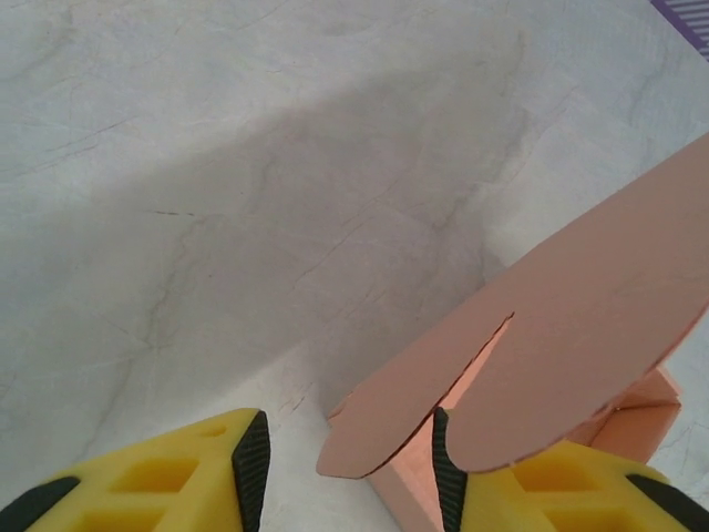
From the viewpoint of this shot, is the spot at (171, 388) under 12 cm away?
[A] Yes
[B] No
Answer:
[B]
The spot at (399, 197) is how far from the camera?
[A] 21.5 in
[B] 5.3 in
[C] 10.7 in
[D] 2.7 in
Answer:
[C]
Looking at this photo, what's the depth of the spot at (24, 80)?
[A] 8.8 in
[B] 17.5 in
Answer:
[A]
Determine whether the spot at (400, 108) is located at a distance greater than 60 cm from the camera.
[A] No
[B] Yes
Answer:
[A]
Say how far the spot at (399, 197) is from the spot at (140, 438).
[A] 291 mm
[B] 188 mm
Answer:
[B]
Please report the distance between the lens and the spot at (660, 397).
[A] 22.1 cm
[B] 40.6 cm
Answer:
[A]
